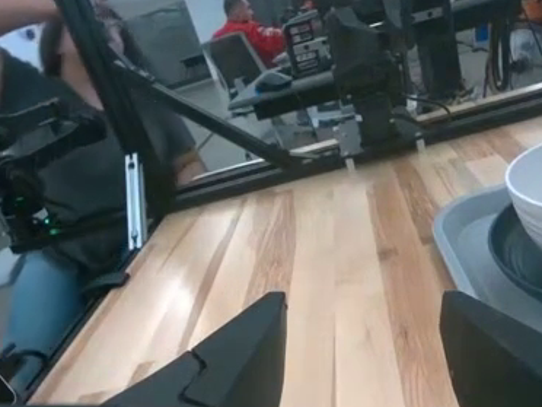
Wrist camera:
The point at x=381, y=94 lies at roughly 661 mm from the camera.
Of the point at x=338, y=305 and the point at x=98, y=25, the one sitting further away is the point at x=98, y=25.
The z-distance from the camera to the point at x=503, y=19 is 1086 mm.
